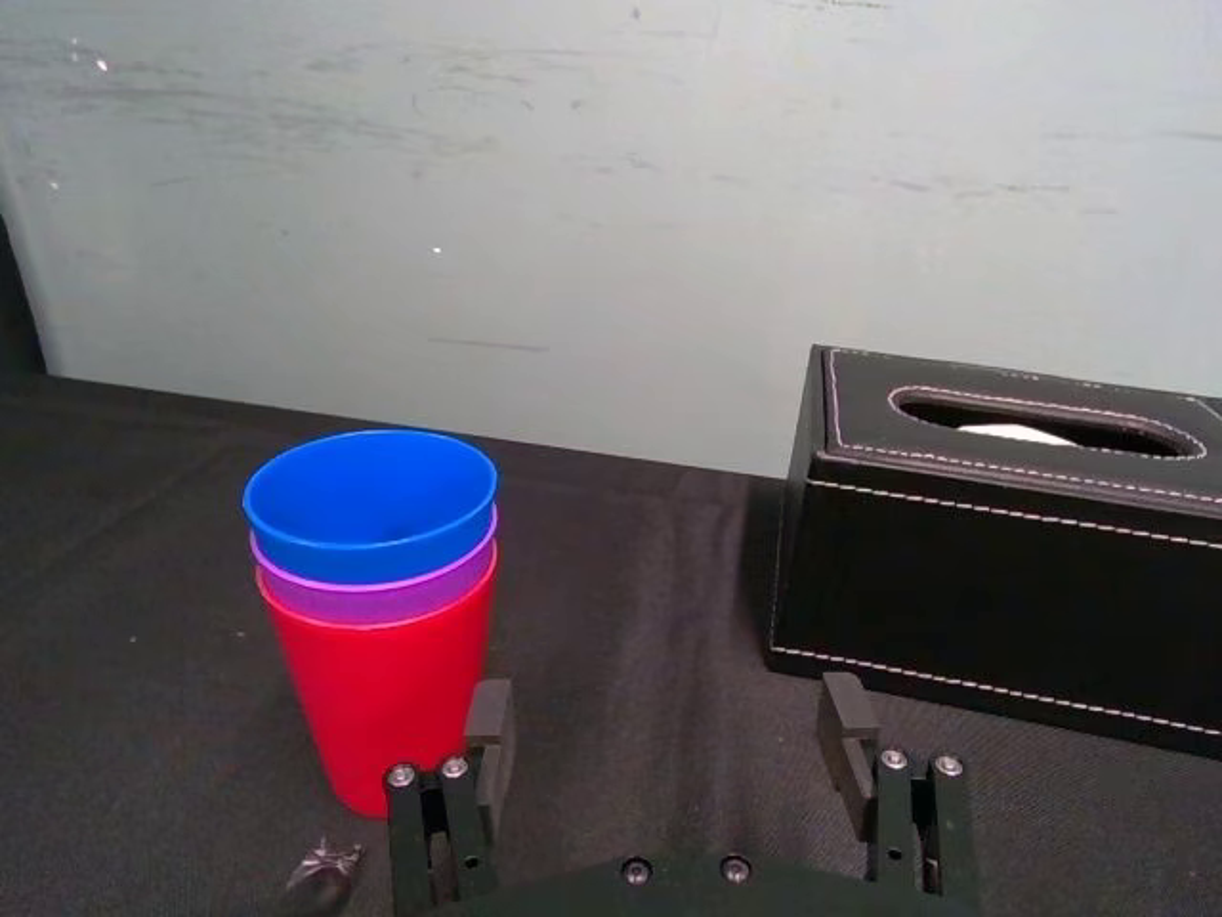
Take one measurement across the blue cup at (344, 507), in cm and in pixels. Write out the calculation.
Real size ≈ 6.0 cm
Edges: (243, 507), (491, 507)
Size in the image = 491 - 243 = 248 px
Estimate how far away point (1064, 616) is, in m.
0.256
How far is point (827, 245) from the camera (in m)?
0.653
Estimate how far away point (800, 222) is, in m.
0.649
